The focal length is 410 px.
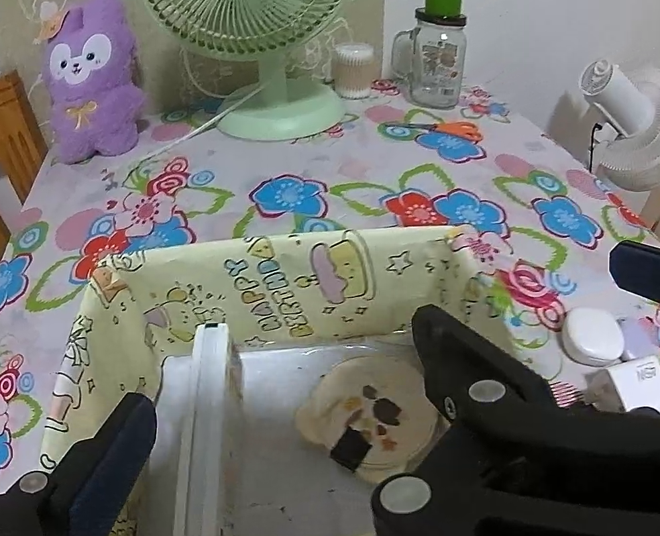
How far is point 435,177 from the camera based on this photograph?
1.397ft

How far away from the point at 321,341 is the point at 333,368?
2.0 centimetres

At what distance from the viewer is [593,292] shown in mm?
311

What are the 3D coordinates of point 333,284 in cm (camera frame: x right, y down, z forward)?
(0.2, 0.9, 22.5)

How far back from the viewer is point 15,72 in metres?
0.410

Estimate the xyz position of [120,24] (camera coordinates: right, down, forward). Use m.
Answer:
(-0.263, -0.320, 0.414)

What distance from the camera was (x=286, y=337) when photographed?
249 mm

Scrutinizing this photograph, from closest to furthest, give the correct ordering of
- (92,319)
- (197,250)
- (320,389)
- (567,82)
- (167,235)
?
1. (92,319)
2. (197,250)
3. (320,389)
4. (167,235)
5. (567,82)

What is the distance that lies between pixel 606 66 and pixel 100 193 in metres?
0.869

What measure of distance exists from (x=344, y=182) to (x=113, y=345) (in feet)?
0.945

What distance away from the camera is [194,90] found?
56.5 centimetres

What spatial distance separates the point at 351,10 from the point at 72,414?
636mm

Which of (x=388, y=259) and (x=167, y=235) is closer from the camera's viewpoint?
(x=388, y=259)

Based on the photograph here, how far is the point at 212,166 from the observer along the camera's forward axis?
1.454ft

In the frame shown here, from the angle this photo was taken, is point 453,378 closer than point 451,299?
Yes

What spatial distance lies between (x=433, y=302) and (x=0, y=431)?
1.041 feet

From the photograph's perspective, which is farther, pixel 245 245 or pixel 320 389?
pixel 320 389

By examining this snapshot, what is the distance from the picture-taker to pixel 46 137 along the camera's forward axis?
1.669 feet

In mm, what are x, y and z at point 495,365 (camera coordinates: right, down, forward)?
(34, 19, 78)

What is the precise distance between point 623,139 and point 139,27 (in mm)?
903

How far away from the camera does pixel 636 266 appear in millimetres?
123

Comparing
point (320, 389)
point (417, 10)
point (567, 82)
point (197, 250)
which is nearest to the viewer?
point (197, 250)

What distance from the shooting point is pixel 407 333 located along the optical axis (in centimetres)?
26.3
